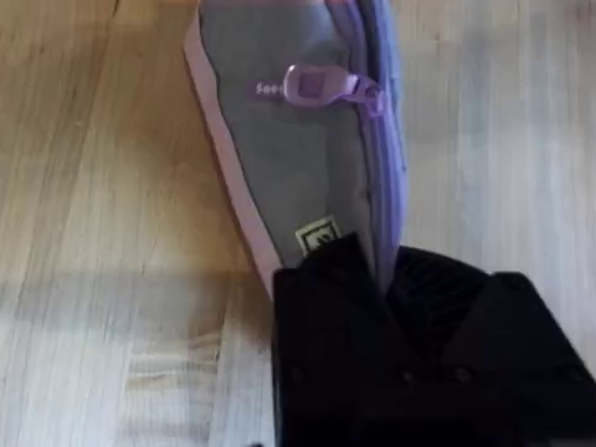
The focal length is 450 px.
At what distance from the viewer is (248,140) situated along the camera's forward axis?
0.208m

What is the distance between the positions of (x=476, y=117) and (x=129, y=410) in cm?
28.2

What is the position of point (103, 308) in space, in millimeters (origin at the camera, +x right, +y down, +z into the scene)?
(-102, 45, 230)

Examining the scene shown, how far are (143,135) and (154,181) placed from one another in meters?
0.028

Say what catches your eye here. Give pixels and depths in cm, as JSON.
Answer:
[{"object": "bag", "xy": [302, 148], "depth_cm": 19.9}, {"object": "small square label", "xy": [318, 236], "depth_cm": 19.9}]

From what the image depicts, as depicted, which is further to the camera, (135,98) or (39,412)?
(135,98)

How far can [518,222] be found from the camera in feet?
1.019

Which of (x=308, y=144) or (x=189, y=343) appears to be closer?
(x=308, y=144)

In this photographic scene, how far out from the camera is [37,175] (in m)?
0.234

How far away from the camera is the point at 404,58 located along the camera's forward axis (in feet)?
1.028

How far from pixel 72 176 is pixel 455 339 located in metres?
0.206

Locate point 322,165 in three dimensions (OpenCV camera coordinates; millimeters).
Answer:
(10, -25, 196)

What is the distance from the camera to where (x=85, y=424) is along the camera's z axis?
21.7cm

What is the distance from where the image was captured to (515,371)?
126mm

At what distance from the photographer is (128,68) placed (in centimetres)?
26.0

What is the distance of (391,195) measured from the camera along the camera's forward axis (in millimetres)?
181

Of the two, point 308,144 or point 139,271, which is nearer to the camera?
point 308,144

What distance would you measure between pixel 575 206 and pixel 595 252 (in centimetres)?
3.3
